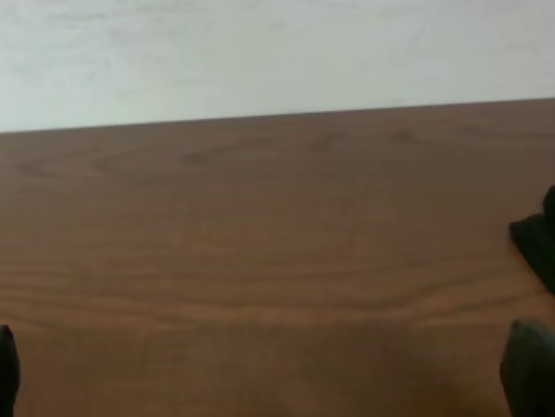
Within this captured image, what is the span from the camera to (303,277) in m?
0.362

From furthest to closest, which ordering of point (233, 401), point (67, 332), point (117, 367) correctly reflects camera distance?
point (67, 332)
point (117, 367)
point (233, 401)

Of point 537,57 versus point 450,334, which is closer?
point 450,334

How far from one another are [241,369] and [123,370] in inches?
2.88

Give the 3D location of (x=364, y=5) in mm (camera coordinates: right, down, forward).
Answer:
(94, -222, 531)

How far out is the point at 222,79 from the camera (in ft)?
1.916

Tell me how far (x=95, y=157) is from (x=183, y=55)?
0.515 feet

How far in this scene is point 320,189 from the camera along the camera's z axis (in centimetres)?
45.7

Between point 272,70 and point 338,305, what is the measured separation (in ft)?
1.090

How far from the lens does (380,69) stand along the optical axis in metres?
0.570

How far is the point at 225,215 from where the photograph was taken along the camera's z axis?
17.18 inches

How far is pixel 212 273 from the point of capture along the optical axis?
37.4cm

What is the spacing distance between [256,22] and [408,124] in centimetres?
20.5

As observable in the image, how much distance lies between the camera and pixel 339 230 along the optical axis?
0.405m

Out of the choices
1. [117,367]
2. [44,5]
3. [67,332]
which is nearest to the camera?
[117,367]

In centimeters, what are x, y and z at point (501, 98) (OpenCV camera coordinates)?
(26.2, -13.0, 58.4)

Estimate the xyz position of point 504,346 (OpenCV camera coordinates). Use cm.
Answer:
(13.3, 8.1, 30.0)

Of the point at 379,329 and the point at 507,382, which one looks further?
the point at 379,329

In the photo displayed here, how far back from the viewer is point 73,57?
57.5cm

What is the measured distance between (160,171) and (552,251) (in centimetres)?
36.0

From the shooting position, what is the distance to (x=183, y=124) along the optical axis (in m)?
0.608

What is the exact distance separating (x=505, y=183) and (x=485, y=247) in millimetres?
97

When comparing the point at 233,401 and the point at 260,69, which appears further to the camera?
the point at 260,69
